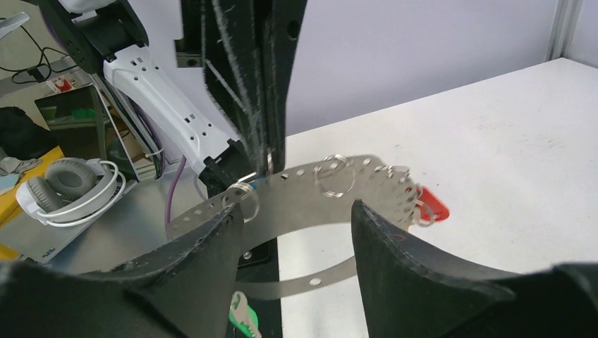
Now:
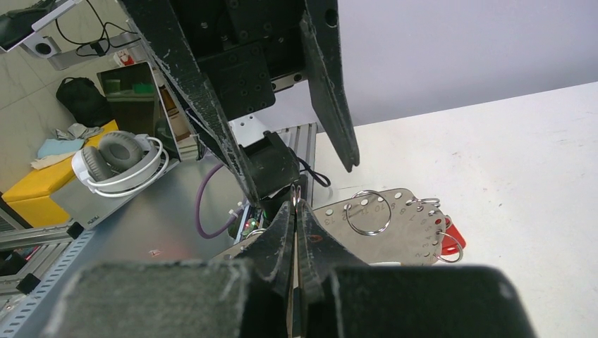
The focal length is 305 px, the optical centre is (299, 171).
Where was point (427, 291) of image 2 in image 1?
on the gripper
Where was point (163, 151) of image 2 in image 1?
[119, 174]
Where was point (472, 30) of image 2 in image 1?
[398, 37]
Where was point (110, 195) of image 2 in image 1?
[65, 224]
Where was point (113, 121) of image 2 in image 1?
[55, 149]
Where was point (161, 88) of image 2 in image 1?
[109, 109]
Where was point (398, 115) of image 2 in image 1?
[345, 117]
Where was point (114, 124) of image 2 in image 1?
[58, 153]
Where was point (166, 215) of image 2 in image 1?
[129, 237]
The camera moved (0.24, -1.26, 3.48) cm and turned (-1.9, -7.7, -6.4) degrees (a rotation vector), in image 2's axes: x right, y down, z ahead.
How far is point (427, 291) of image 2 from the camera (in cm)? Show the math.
In image 1: it moves with the camera, so can't triangulate
Estimated depth ≈ 3.1 cm
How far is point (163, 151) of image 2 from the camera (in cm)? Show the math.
In image 1: (119, 174)
Lens distortion: small
Corrected for the turn = (119, 174) rotated by (1.9, 7.7, 6.4) degrees = (172, 147)
Disparity in x = 172 − 163 = 9 px, too small to triangulate
Estimated depth ≈ 73.9 cm
